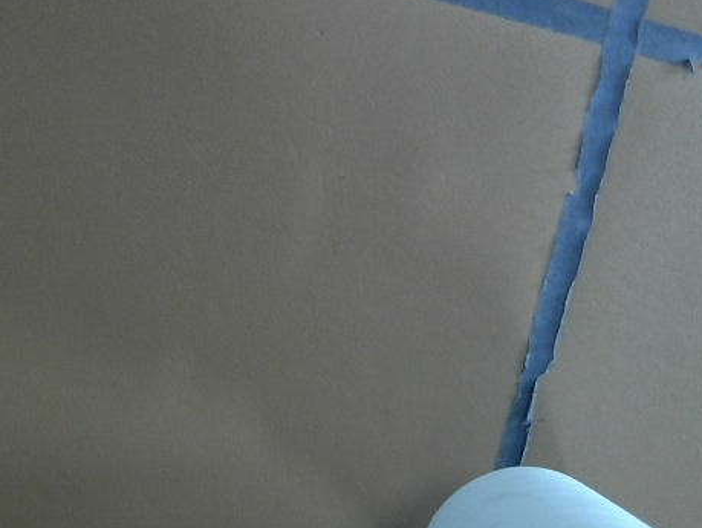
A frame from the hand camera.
does the surface at (386, 479) exceed 110 mm in distance from the camera
=> yes
Now find how far the surface at (129, 479) is from the surface at (429, 368). In millimeters, please. No need to be exact. Number only.
=> 93
the depth at the surface at (626, 179)? In millimeters, please. No need to be exact. Number only.
=> 205
